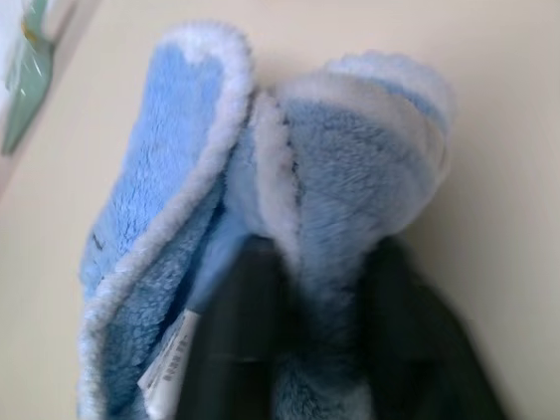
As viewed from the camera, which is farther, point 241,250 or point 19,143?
point 19,143

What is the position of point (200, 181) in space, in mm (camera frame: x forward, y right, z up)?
(88, -18, 6)

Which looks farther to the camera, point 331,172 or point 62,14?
point 62,14

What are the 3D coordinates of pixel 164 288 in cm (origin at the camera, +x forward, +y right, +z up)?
(9.4, -2.8, -1.9)

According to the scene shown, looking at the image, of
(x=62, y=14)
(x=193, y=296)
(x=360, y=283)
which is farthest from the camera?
(x=62, y=14)

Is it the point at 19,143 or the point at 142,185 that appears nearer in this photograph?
the point at 142,185

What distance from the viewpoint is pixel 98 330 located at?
0.289ft

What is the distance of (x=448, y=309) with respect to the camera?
0.215ft

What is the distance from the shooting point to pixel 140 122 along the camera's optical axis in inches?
5.19

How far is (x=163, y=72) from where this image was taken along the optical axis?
0.12 m

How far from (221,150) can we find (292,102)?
19 mm

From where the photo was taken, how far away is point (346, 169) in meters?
0.07

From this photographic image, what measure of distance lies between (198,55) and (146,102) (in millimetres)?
34

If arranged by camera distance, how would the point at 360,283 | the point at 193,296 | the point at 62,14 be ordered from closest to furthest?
the point at 360,283 → the point at 193,296 → the point at 62,14

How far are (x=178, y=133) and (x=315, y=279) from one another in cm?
6.3

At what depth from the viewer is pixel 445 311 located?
65 mm

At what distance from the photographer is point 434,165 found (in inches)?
3.09

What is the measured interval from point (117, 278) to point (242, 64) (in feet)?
0.19

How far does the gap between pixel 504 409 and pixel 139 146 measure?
0.386ft

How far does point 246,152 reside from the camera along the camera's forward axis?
0.272 feet

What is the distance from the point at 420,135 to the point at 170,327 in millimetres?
73

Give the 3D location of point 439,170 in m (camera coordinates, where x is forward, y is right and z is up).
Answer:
(0.081, 0.033, 0.008)

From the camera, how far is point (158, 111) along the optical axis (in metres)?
0.12
